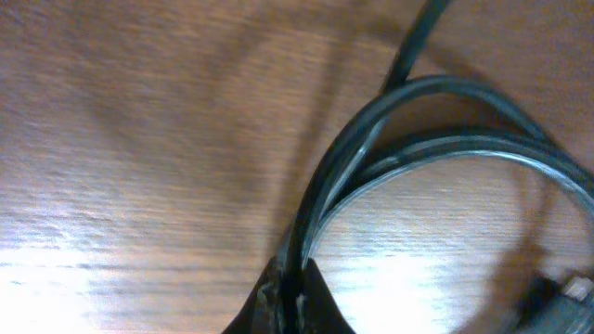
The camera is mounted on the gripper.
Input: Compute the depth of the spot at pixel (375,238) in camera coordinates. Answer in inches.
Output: 4.9 in or so.
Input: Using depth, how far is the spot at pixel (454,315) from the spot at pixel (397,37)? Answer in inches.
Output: Roughly 4.9 in.
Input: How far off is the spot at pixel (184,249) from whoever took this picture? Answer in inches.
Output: That's 4.6 in.
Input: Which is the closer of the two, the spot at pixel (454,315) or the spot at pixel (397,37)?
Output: the spot at pixel (397,37)
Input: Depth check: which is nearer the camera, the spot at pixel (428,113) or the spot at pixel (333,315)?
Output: The spot at pixel (333,315) is closest.
